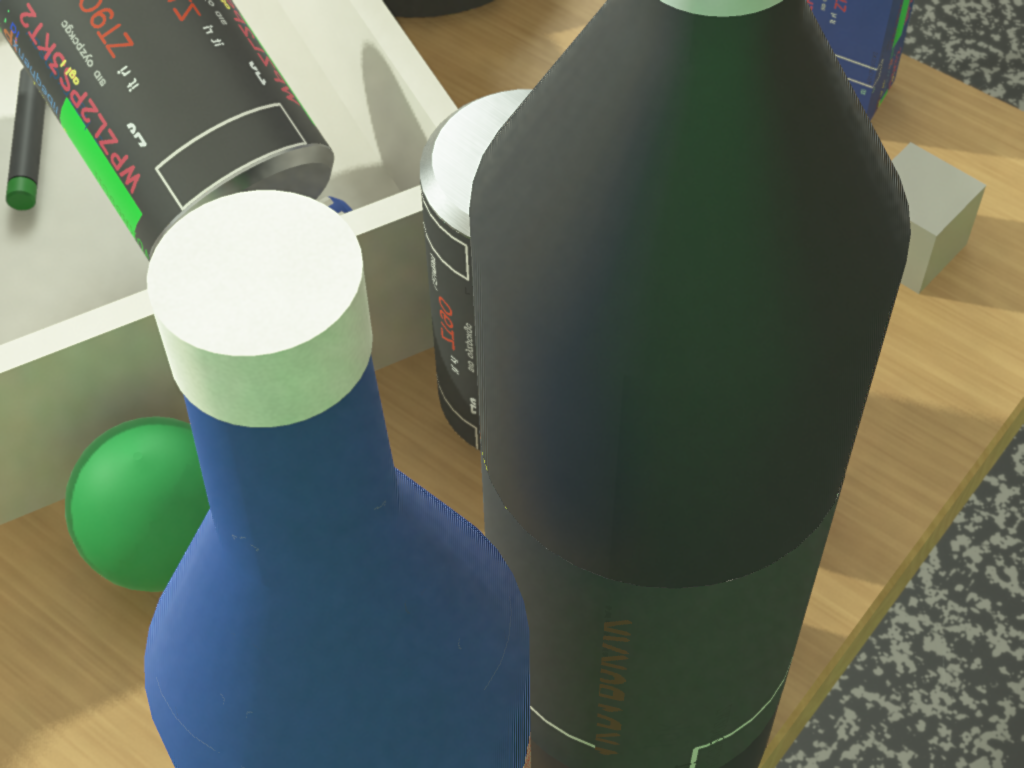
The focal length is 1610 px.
the marker near (25, 145) z-depth (millimeters): 637
farther item, point (273, 37) vs the ball near (137, 501): point (273, 37)
depth of point (741, 308) (millimeters): 290
